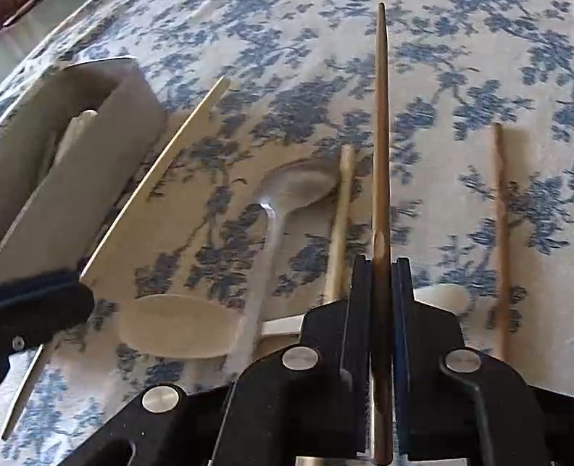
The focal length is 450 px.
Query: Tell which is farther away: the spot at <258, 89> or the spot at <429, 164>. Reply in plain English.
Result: My answer is the spot at <258, 89>.
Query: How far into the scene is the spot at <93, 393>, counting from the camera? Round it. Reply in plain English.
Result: I'd estimate 8 inches.
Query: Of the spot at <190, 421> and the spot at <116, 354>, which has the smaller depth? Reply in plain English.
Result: The spot at <190, 421> is closest.
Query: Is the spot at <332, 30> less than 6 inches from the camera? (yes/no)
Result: no
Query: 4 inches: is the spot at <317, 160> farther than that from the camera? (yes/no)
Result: yes
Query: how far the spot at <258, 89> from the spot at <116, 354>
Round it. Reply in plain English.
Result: Somewhere around 8 inches.
